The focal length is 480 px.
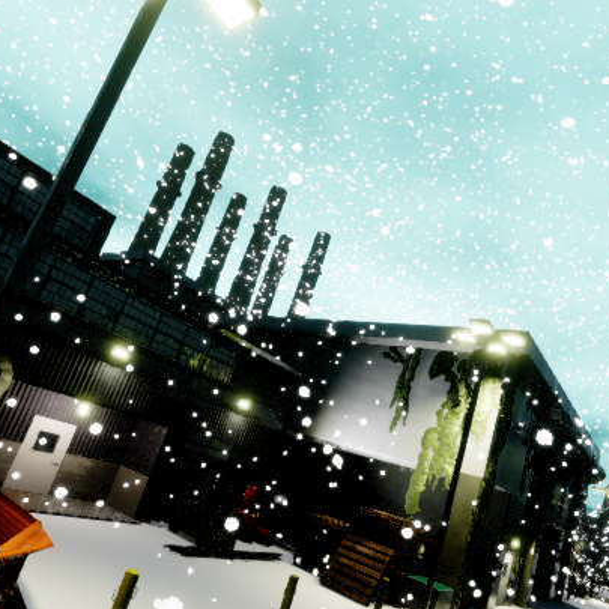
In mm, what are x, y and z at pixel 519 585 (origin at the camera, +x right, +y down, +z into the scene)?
(11027, 14460, 22187)

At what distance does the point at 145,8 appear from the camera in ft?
23.3

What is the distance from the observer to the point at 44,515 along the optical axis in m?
14.2

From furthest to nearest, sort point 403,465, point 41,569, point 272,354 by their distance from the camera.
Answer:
1. point 272,354
2. point 403,465
3. point 41,569

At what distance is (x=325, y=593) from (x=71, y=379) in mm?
10469

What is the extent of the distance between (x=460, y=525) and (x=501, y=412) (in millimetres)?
4445

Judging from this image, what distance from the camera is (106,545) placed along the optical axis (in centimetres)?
1284

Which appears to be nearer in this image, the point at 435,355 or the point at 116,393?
the point at 116,393

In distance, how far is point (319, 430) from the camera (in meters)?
22.6

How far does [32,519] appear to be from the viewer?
29.0ft

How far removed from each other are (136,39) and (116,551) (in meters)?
11.8

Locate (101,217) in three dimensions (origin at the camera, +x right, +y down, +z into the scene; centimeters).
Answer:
(-756, -307, 1946)

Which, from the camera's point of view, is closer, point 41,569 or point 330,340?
point 41,569

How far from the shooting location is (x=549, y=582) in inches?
1087

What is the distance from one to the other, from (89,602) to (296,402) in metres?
15.6

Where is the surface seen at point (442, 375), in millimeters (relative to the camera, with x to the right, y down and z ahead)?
(6004, 3170, 19982)

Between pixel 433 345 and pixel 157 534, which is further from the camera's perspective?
pixel 433 345

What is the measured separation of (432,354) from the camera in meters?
20.8

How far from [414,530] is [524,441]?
355 inches

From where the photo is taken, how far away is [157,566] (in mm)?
12178

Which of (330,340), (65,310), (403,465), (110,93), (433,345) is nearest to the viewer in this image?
(110,93)

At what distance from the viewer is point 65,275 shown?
15603 millimetres

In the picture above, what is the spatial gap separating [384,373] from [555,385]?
7997 mm
